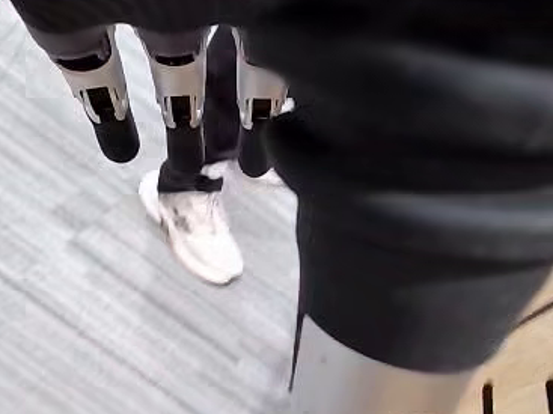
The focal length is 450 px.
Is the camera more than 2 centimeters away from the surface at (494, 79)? yes
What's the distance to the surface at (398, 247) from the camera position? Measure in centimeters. 6.7 centimeters
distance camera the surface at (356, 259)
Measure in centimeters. 7.2 centimeters
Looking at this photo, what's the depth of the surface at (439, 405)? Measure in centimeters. 8.6 centimeters
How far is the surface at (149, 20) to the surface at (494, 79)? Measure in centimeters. 5.8 centimeters
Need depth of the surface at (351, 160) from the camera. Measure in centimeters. 6.6 centimeters
